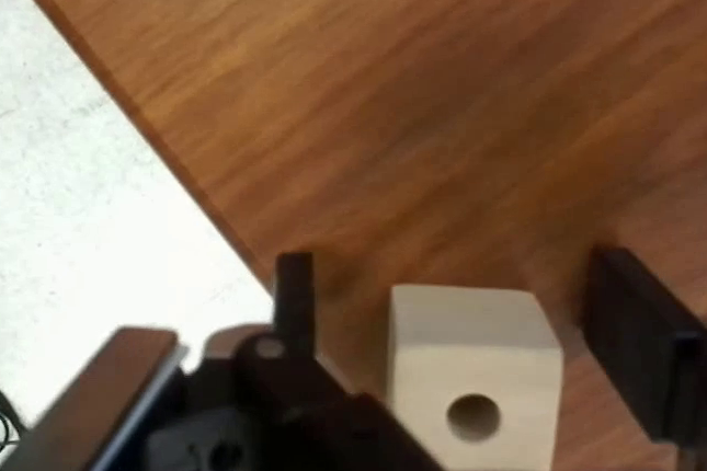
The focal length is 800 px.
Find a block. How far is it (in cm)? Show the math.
Pixel: (474, 346)
Endpoints: (388, 377), (562, 384)
Apparent span = sqrt((562 - 388)^2 + (384 - 377)^2) = 174 px
True span: about 3.2 cm
Depth = focal length * true span / apparent span = 800 * 3.2 / 174 = 14.7 cm
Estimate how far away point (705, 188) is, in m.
0.164
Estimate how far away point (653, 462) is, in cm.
18.4
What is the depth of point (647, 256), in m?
0.170
